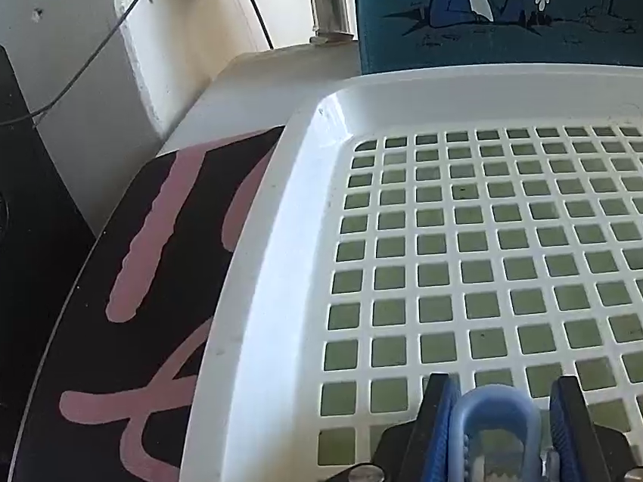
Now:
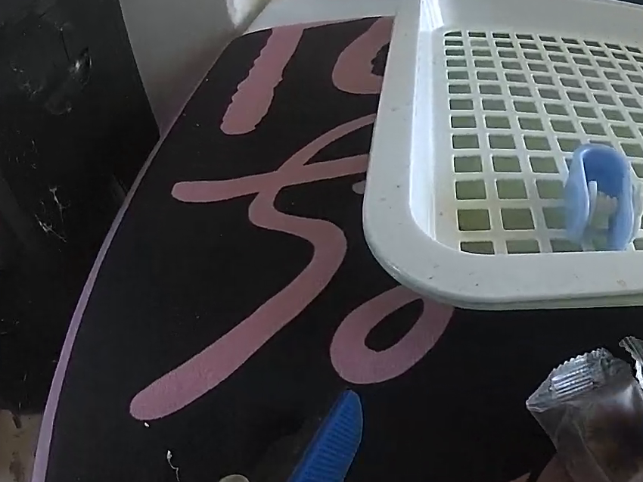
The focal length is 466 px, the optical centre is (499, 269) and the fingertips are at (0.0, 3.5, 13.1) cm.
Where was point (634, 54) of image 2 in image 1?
[604, 140]
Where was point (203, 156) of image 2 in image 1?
[88, 353]
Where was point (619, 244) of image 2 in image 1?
out of view
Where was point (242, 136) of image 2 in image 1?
[124, 325]
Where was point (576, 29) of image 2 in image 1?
[528, 112]
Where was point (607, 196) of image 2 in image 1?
[504, 476]
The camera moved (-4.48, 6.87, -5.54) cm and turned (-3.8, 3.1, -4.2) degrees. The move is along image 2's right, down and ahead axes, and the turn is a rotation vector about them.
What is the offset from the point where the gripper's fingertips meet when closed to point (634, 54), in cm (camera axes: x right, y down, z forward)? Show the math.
Match in image 1: (604, 140)
Lens distortion: too large to triangulate
Estimated depth ≈ 28.8 cm
Right of the camera ≈ 9.3 cm
Down from the camera ≈ -14.9 cm
Offset = (right, down, depth) − fingertips = (9.3, -14.9, 28.8) − (0.0, 3.5, 13.1) = (9.3, -18.4, 15.7) cm
If I closed now, would that point be between the fingertips? no
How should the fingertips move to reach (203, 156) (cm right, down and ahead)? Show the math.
Match in image 1: (88, 353)
Lens distortion: too large to triangulate
Estimated depth ≈ 18.5 cm
Right of the camera ≈ -14.2 cm
Down from the camera ≈ -5.4 cm
Offset = (right, down, depth) − fingertips = (-14.2, -5.4, 18.5) − (0.0, 3.5, 13.1) = (-14.2, -8.9, 5.4) cm
If I closed now, would that point be between the fingertips? no
